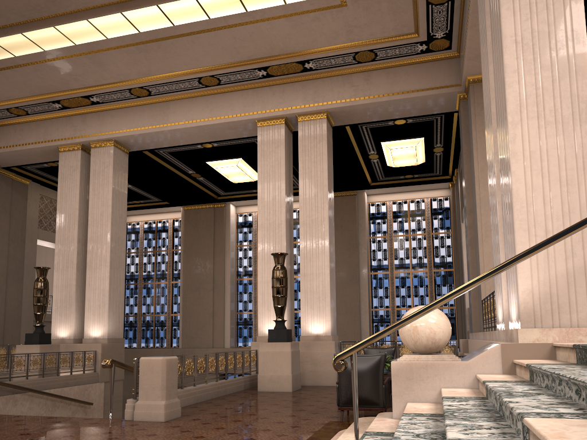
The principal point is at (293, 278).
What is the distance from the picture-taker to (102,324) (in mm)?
12933

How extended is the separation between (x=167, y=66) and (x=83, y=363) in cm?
727

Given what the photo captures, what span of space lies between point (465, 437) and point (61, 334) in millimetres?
12962

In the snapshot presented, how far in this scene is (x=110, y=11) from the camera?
974cm

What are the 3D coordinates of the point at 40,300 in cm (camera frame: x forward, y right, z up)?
(1188, -594, -53)

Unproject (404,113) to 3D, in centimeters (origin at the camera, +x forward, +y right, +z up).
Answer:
(1207, 265, 394)

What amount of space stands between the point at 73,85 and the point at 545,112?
11.6m

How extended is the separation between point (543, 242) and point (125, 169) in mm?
12402

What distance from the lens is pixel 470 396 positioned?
3810 millimetres

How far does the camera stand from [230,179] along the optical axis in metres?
16.8

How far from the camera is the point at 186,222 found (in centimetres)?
2017

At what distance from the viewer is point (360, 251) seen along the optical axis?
18223mm

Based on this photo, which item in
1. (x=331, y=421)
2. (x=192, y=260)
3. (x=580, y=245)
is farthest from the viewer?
(x=192, y=260)

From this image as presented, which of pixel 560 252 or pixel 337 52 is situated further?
pixel 337 52

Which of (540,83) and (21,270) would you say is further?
(21,270)

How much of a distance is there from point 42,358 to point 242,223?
10275 mm

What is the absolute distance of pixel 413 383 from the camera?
454 centimetres

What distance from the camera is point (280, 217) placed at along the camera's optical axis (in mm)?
11965

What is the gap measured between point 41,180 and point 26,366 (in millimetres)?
8140

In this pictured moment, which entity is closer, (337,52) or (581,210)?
(581,210)

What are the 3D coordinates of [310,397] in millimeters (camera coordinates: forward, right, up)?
(8875, 307, -2099)

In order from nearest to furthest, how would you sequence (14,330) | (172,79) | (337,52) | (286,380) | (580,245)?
(580,245)
(286,380)
(337,52)
(172,79)
(14,330)

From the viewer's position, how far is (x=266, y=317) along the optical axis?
11.8 meters
